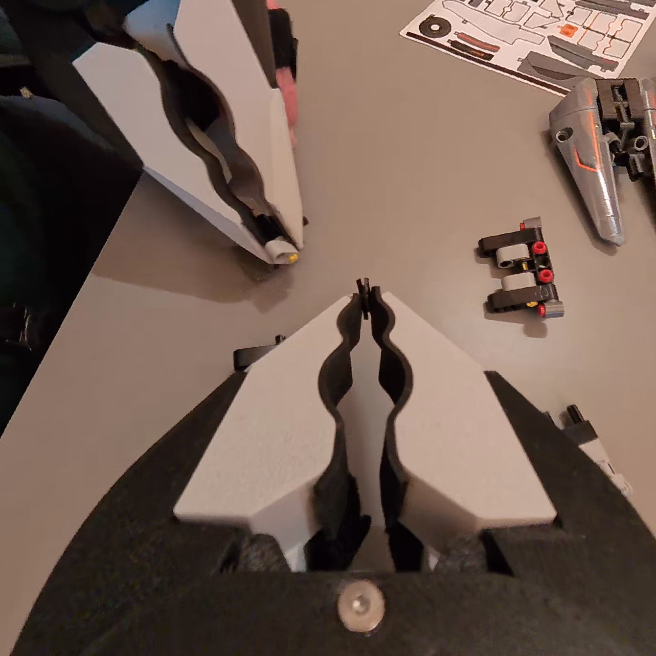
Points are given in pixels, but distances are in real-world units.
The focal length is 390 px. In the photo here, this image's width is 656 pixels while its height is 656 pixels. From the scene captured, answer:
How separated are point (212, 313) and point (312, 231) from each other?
0.069 metres

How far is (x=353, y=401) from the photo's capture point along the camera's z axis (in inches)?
6.94

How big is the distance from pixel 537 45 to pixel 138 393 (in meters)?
0.341

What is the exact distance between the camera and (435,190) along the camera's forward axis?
0.224 m

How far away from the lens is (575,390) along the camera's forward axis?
0.549ft

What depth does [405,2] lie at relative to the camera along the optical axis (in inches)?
12.00

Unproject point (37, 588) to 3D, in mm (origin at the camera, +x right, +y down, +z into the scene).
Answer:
(-107, 97, 157)

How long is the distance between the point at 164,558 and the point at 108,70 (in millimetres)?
177

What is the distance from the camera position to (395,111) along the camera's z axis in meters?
0.254

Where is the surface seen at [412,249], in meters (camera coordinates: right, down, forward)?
(0.046, -0.042, 0.208)

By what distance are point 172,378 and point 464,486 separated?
0.155 meters

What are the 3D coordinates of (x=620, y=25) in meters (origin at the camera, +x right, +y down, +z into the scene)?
(0.217, -0.224, 0.274)

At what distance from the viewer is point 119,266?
0.219 m

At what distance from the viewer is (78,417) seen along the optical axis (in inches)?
7.29

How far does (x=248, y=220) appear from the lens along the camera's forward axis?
6.97 inches

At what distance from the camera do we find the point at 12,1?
0.156 meters

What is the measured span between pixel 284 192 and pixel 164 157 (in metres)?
0.050
